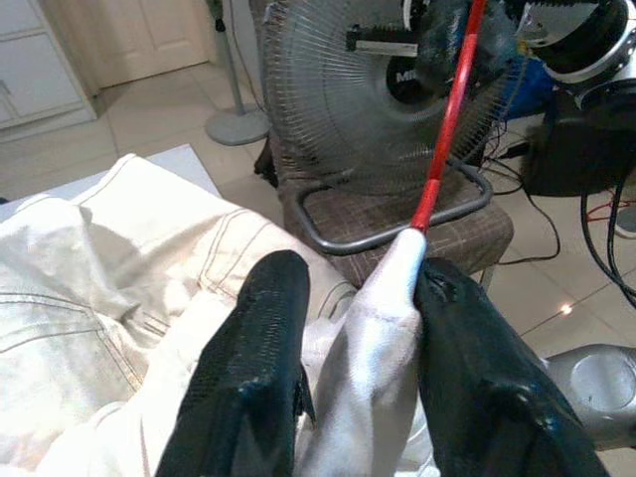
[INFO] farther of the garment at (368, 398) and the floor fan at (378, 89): floor fan
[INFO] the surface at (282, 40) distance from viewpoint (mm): 606
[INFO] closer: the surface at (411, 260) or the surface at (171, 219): surface at (411, 260)
